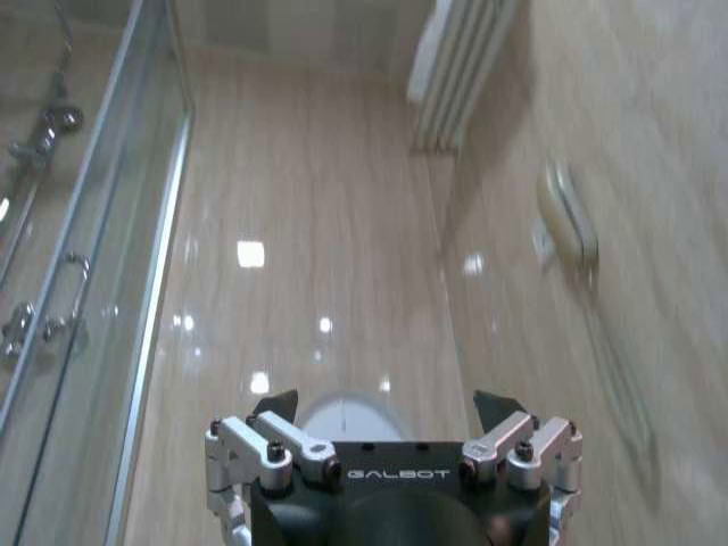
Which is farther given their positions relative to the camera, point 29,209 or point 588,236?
point 29,209

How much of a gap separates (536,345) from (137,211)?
1221 millimetres

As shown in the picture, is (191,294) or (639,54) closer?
(639,54)

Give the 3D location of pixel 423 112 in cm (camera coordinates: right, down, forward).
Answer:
(20.3, -44.7, 132.7)

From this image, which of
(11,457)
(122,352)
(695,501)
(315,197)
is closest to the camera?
(695,501)

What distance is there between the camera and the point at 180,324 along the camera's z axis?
127.3cm

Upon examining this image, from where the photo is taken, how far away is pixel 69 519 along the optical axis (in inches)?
31.24

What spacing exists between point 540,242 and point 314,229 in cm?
90.1

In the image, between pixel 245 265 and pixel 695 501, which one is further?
pixel 245 265

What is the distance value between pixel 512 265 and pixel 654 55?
1.731ft

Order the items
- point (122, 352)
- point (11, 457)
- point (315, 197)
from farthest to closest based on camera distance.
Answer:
1. point (315, 197)
2. point (122, 352)
3. point (11, 457)

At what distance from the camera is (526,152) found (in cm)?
106.3

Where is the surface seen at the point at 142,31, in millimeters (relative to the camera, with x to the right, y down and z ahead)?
(-730, -600, 1191)

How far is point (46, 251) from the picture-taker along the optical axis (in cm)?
126.0

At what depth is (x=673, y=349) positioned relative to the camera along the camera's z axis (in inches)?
25.09

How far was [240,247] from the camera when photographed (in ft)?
4.76

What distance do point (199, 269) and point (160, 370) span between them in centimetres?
31.0

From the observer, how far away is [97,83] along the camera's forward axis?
1597mm

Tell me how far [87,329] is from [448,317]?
1205 mm

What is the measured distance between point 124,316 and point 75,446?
324 millimetres

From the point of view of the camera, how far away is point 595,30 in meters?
0.82

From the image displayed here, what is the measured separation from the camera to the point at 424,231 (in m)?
1.69

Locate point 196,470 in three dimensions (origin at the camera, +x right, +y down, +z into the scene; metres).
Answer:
(-0.514, 0.434, 1.099)
